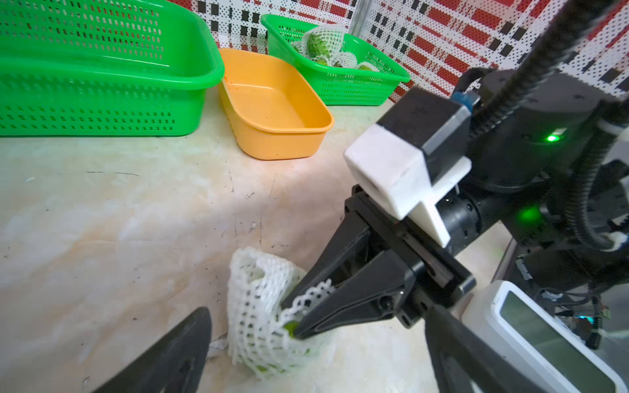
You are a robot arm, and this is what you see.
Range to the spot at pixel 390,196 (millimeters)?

~93 mm

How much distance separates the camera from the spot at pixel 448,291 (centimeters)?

~13.2 cm

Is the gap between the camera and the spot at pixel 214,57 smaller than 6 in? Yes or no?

no

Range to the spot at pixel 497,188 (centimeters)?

~14.8 cm

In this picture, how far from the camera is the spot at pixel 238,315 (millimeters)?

~146 mm

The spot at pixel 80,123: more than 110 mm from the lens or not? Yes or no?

yes

